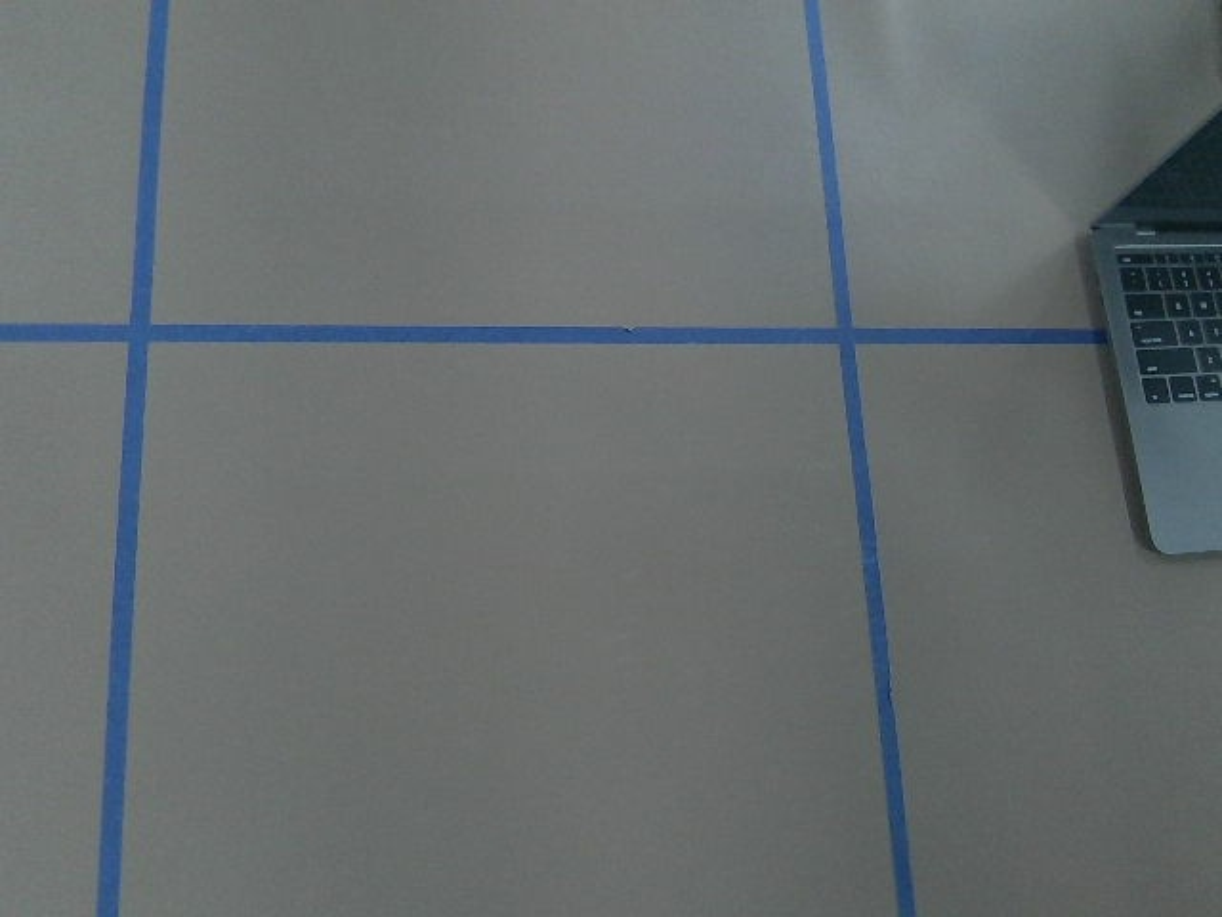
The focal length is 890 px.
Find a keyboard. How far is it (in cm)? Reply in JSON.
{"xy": [1173, 287], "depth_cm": 57.4}
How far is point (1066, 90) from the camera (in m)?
0.599
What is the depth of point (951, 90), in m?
0.585
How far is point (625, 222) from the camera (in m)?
0.532
